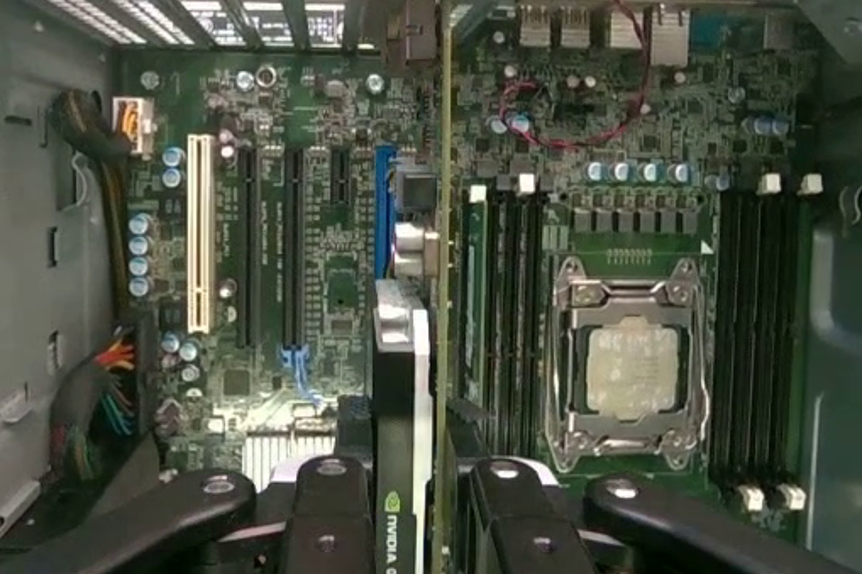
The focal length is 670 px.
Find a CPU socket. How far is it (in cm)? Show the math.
Pixel: (625, 393)
Edge pixels: (627, 280), (627, 454)
Size in the image = 454 - 280 = 174 px
Actual size ≈ 8.3 cm
Distance from the camera = focal length · actual size / size in the image = 670 · 8.3 / 174 = 32.0 cm
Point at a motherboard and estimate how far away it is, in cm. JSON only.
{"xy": [625, 242], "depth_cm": 31.1}
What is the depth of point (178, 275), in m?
0.299
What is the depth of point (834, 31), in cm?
25.8
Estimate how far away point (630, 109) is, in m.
0.308
